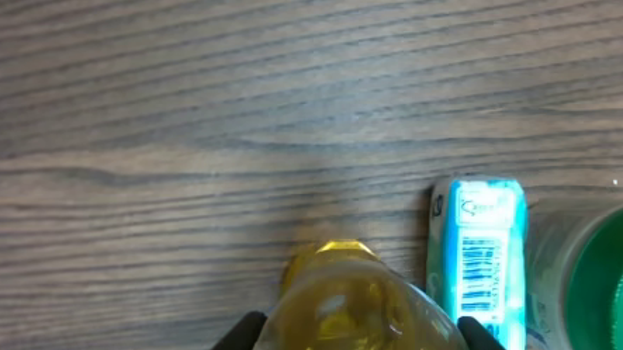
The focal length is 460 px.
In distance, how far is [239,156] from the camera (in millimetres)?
197

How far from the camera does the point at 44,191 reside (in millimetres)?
196

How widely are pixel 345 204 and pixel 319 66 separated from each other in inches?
2.38

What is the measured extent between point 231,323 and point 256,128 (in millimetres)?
82

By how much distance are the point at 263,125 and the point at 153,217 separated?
0.059 m

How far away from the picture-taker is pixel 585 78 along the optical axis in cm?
19.9

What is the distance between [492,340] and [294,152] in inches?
5.19

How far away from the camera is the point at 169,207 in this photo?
19.6 cm

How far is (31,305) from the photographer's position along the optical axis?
0.194 metres

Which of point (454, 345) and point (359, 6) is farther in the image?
point (359, 6)

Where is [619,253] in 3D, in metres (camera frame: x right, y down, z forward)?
(0.084, 0.022, 0.116)

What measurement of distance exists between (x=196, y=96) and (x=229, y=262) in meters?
0.071

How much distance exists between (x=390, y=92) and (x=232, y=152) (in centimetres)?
7.2

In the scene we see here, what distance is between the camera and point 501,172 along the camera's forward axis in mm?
197

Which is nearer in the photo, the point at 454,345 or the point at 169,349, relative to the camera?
the point at 454,345

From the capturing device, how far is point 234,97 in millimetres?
198

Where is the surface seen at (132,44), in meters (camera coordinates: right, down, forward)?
(-0.074, -0.055, 0.199)

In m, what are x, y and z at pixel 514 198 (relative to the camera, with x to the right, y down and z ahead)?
(0.070, 0.008, 0.151)

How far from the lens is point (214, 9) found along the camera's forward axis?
7.87 inches

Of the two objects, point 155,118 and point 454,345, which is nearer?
point 454,345

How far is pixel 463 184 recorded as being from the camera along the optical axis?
0.500 ft
